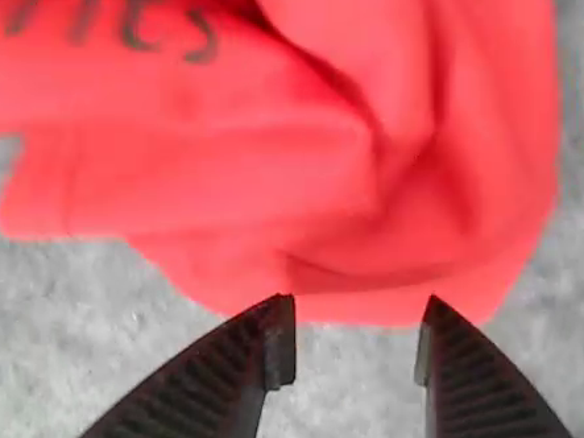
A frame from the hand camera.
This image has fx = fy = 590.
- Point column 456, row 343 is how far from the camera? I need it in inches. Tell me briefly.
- Looks like 4.4 in.
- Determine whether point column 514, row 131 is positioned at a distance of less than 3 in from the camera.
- nope
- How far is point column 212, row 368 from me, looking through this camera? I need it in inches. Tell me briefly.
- Estimated at 4.2 in.
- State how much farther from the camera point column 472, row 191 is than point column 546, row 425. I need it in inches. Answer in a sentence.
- Point column 472, row 191 is 2.2 in farther back.
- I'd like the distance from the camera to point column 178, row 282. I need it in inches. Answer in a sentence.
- That's 6.8 in.
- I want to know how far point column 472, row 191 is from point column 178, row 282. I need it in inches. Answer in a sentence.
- I'd say 3.4 in.
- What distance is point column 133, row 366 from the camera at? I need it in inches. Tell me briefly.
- Approximately 7.8 in.
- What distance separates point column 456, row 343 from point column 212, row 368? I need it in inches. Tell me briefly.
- Straight line: 1.8 in.
